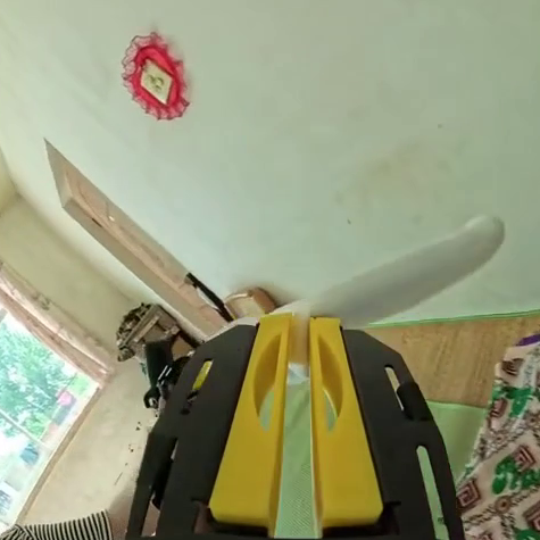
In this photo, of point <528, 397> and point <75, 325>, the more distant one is point <75, 325>.
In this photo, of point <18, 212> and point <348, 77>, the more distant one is point <18, 212>.
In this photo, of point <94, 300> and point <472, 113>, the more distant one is point <94, 300>.
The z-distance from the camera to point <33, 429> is 3.2 m.
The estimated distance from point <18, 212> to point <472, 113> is 4.8 m.
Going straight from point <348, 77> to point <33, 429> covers 4.8 m.
